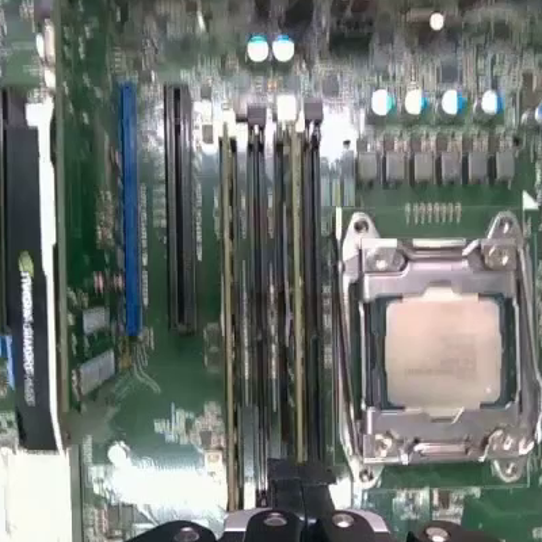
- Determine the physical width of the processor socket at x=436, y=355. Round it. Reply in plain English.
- About 8 centimetres, judging by the image.
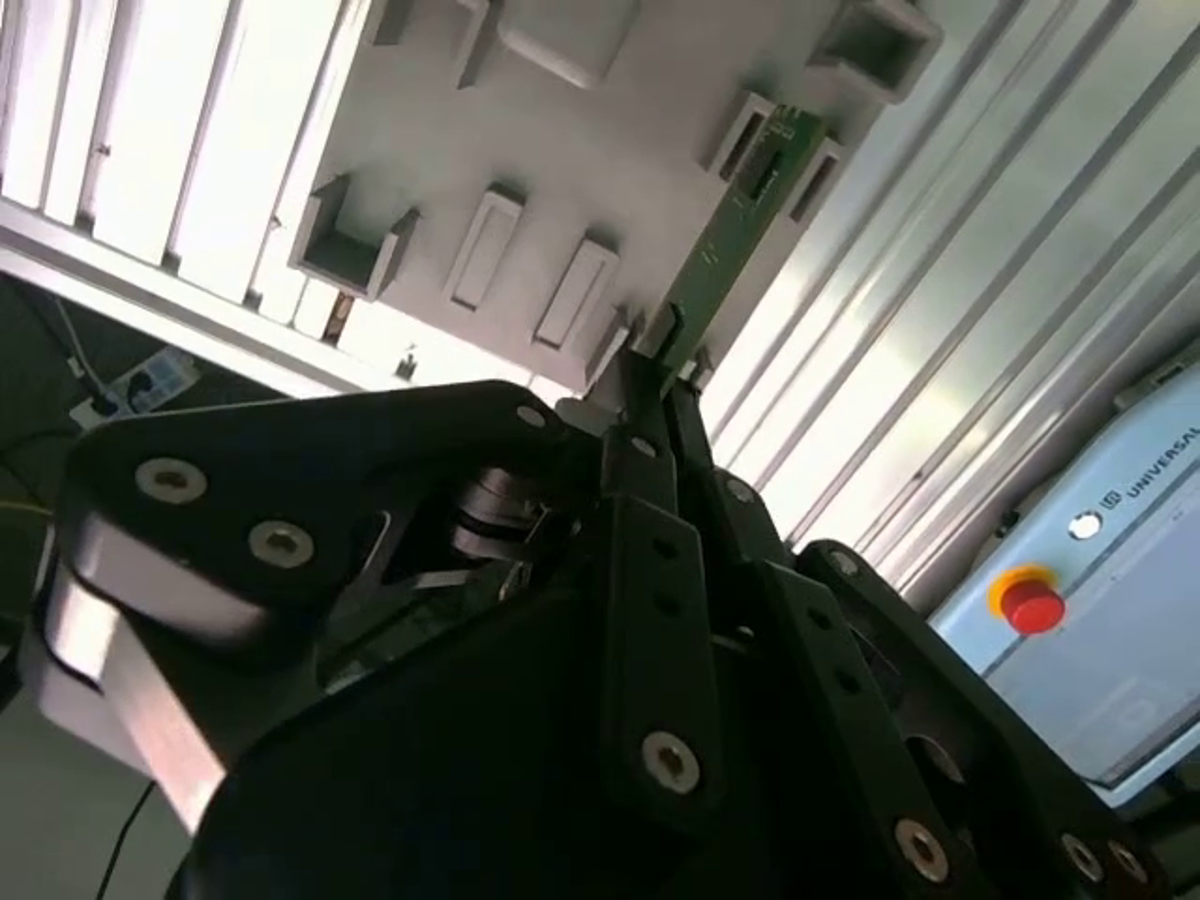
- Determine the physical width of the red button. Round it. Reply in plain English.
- About 3 centimetres, judging by the image.
